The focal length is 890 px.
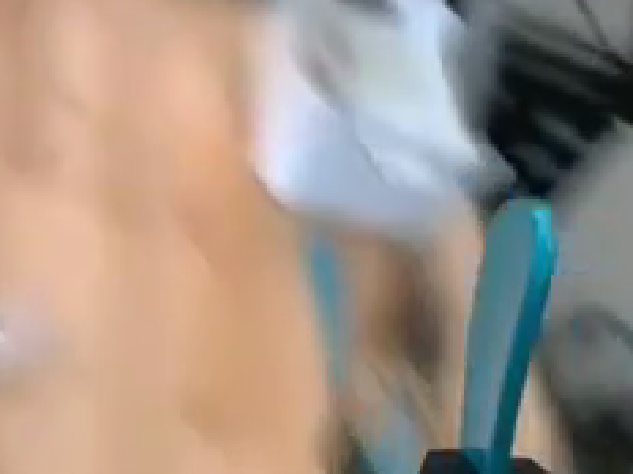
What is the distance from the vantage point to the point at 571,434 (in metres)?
0.50

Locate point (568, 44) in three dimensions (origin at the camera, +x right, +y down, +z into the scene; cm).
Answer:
(23.1, -17.4, 80.8)

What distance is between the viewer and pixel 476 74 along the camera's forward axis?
2.584ft

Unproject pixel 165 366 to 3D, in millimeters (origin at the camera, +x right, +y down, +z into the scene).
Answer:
(-72, 63, 433)

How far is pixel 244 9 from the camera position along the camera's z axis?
699 mm

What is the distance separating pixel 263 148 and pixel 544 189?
42.9cm

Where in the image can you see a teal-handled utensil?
(500,330)

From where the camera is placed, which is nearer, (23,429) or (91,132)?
(23,429)

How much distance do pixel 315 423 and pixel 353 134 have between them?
0.17m

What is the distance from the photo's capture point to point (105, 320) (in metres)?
0.44

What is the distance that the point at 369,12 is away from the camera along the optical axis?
675 mm

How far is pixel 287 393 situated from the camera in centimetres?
45.1

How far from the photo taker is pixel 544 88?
0.82 m

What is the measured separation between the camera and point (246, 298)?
19.23 inches

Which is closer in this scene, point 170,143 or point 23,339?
point 23,339

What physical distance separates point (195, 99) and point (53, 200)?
0.477ft

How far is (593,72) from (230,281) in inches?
19.32

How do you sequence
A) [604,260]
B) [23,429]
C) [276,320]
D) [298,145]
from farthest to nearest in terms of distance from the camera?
1. [604,260]
2. [298,145]
3. [276,320]
4. [23,429]
